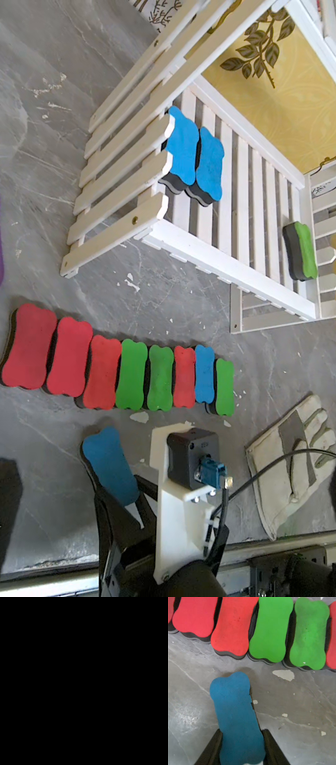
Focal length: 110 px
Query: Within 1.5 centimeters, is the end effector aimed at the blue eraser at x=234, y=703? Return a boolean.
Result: false
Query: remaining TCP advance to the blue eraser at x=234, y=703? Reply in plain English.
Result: The fingertips would come level with the blue eraser at x=234, y=703 after a forward move of 1.1 centimeters.
